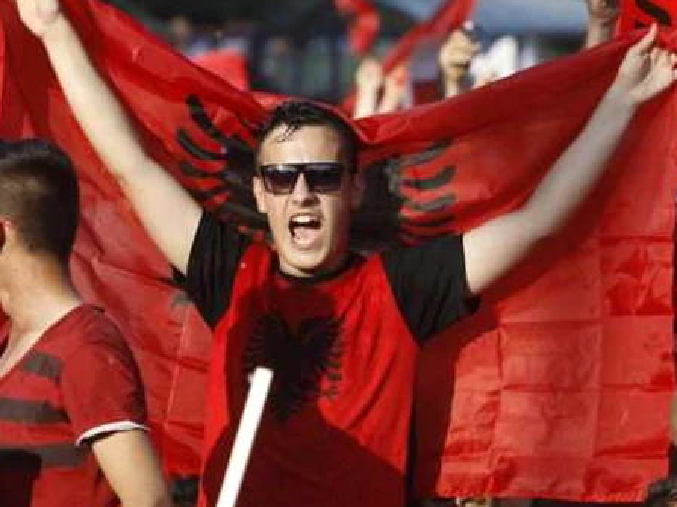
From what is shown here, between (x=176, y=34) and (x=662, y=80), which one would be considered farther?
(x=176, y=34)

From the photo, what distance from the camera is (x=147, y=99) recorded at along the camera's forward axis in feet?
46.2

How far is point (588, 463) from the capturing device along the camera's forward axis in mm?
13771

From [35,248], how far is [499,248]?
53.0 inches

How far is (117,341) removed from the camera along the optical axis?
38.5 ft

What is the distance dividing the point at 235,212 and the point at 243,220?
0.03 meters

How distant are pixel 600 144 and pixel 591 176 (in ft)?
0.39

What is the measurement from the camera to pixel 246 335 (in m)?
12.9

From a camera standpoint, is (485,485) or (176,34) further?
(176,34)

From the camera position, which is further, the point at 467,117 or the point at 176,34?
the point at 176,34

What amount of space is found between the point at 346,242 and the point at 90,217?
1493 mm

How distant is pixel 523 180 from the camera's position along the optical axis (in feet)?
46.2

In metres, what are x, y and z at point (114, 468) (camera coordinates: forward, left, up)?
(11.30, 0.46, -0.44)

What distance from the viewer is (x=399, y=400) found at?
12750 mm

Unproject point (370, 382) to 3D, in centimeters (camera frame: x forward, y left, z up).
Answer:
(1267, -7, -30)

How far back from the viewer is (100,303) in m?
14.1

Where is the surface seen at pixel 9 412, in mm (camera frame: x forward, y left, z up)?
(11708, 696, -337)

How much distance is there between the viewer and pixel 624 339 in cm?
1386

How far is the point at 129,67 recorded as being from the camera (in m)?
14.0

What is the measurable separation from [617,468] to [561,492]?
0.53 ft

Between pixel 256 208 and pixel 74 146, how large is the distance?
0.56m
